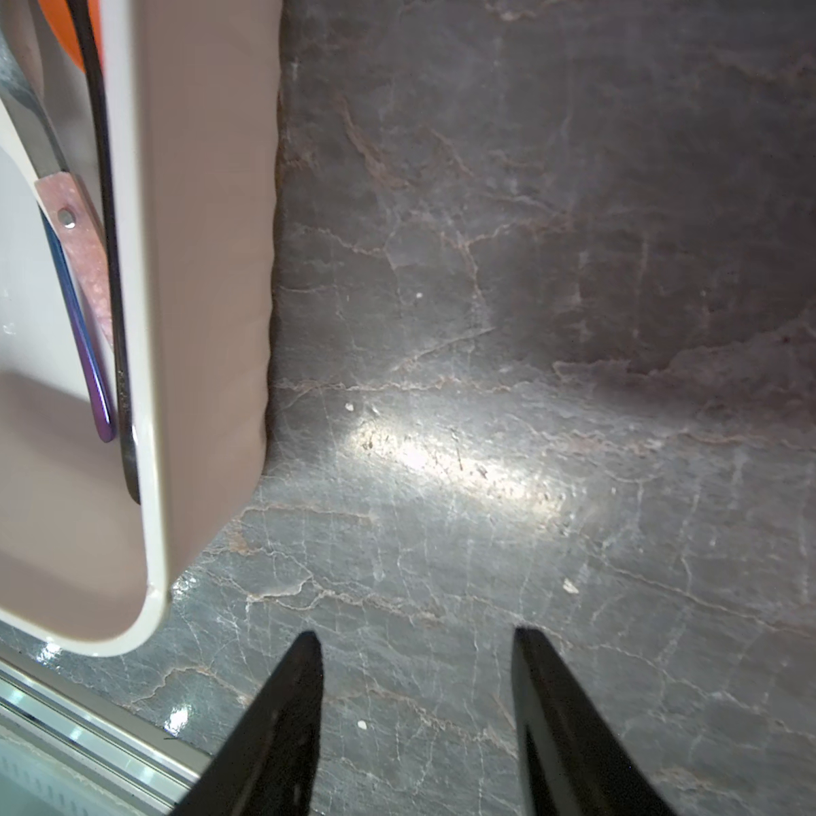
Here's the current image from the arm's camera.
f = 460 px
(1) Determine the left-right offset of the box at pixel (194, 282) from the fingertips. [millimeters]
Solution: 52 mm to the left
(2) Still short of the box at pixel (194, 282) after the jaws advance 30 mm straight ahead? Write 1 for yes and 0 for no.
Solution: 1
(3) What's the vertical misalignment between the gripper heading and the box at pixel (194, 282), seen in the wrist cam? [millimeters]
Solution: 64 mm up
